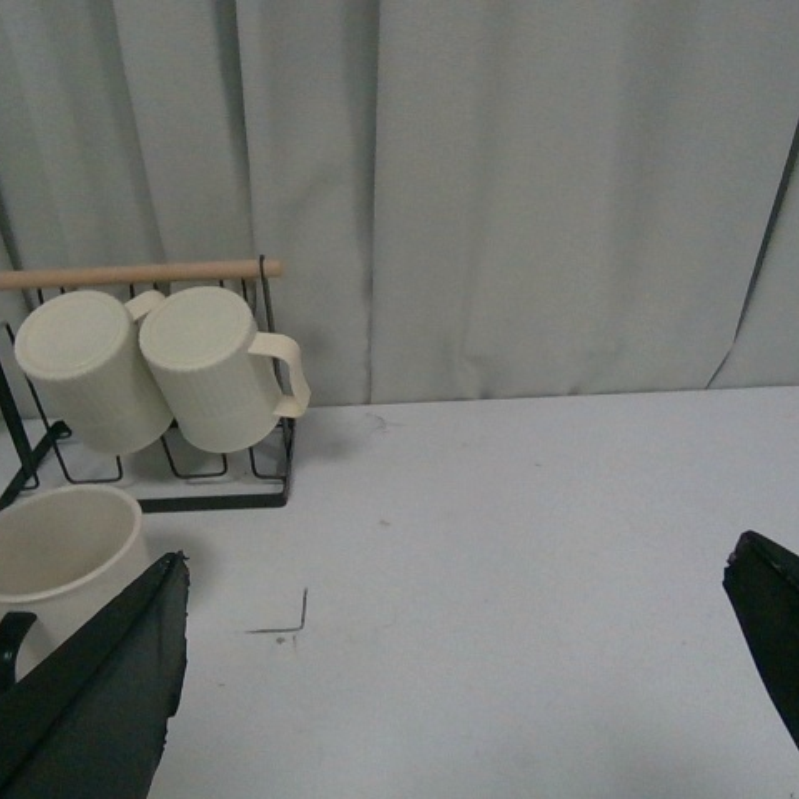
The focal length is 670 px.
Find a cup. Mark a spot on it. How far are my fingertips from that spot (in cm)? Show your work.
Where the fingertips would meet: at (429, 556), depth ≈ 10.0 cm
Cup: at (203, 348), depth ≈ 41.8 cm
Forward = object depth - fingertip depth = 41.8 - 10.0 = 31.8 cm
Right of the fingertips ≈ -11.7 cm
Down from the fingertips ≈ -6.0 cm
Distance = √(forward² + right² + down²) = √(31.8² + (-11.7)² + (-6.0)²) = 34.4 cm
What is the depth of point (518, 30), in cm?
45.1
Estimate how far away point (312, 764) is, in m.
0.338
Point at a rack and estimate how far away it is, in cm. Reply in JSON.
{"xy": [207, 486], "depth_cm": 53.1}
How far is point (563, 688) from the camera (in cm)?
37.2
